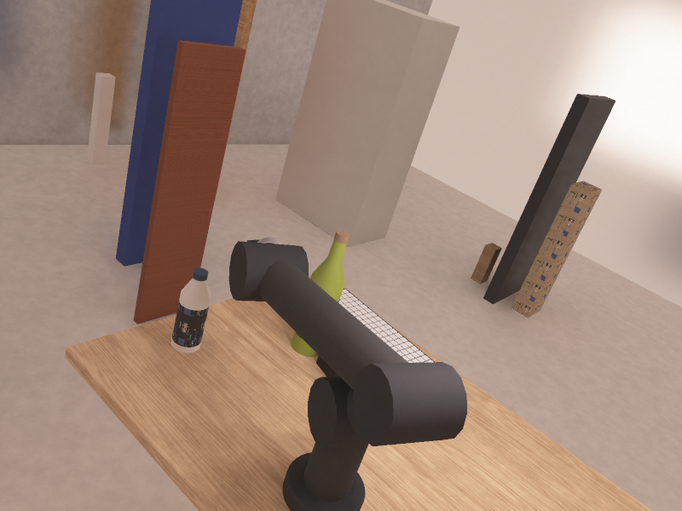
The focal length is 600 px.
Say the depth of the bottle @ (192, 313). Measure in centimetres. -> 121.1 cm
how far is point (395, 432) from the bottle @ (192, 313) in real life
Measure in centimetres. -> 60.1 cm
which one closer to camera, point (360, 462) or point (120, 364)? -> point (360, 462)
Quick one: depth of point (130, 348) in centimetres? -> 121.8 cm
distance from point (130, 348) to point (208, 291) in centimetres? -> 19.5 cm
